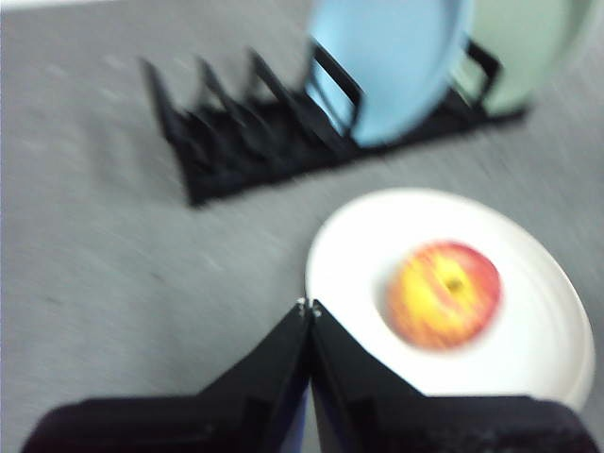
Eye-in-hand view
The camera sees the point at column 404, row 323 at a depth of 29.0 centimetres.
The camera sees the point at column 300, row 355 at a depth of 10.4 centimetres.
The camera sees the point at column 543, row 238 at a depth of 39.6 centimetres.
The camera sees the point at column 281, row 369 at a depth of 8.9 centimetres.
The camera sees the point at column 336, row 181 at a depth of 42.7 centimetres.
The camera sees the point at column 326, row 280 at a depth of 32.6 centimetres.
